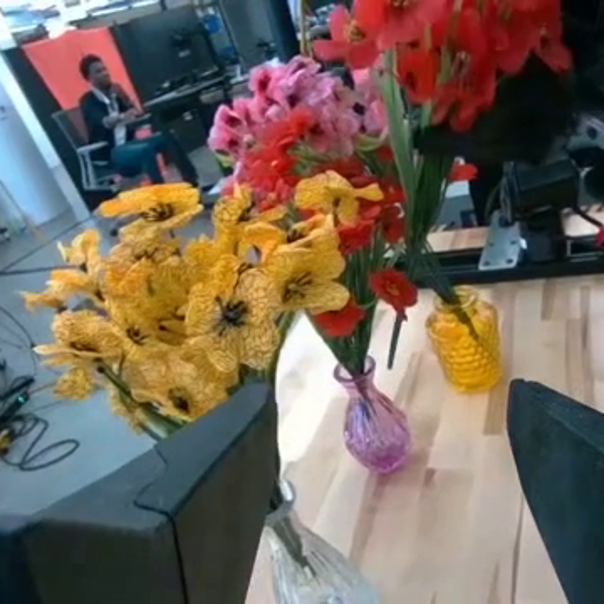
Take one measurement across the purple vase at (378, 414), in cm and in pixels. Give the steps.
Physical size ≈ 5.0 cm
Edge pixels: (345, 423), (399, 410)
Size in the image = sqrt((399 - 345)^2 + (423 - 410)^2) = 56 px
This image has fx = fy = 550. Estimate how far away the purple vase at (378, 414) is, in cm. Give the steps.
Depth = focal length * physical size / size in the image = 550 * 5.0 / 56 = 49.1 cm
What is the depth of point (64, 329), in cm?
18.9
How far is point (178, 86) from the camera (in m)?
4.002
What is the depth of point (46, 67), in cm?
487.6
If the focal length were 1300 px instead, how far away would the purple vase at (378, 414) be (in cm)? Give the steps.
Depth = focal length * physical size / size in the image = 1300 * 5.0 / 56 = 116.1 cm
